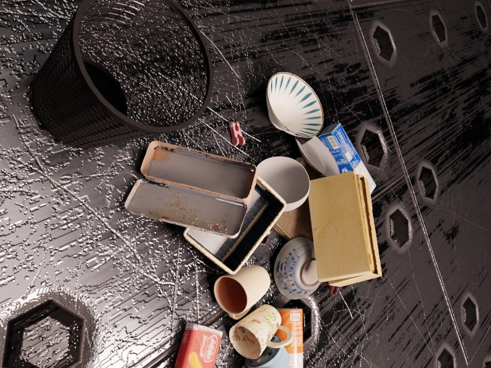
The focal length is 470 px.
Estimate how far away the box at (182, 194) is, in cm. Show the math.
Edge pixels: (134, 183), (247, 210)
Physical size ~ 21.3 cm
Size in the image = sqrt((247 - 134)**2 + (210 - 183)**2) = 116 px
Depth = focal length * physical size / size in the image = 470 * 21.3 / 116 = 86.3 cm
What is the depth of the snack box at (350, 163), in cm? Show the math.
Edge pixels: (328, 125), (370, 194)
Physical size ~ 22.7 cm
Size in the image = sqrt((370 - 328)**2 + (194 - 125)**2) = 81 px
Depth = focal length * physical size / size in the image = 470 * 22.7 / 81 = 131.7 cm
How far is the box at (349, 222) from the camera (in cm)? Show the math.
Edge pixels: (335, 175), (351, 284)
Physical size ~ 25.9 cm
Size in the image = sqrt((351 - 335)**2 + (284 - 175)**2) = 110 px
Depth = focal length * physical size / size in the image = 470 * 25.9 / 110 = 110.7 cm
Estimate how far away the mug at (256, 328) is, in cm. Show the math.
Edge pixels: (233, 347), (280, 316)
Physical size ~ 11.9 cm
Size in the image = sqrt((280 - 233)**2 + (347 - 316)**2) = 56 px
Depth = focal length * physical size / size in the image = 470 * 11.9 / 56 = 99.9 cm
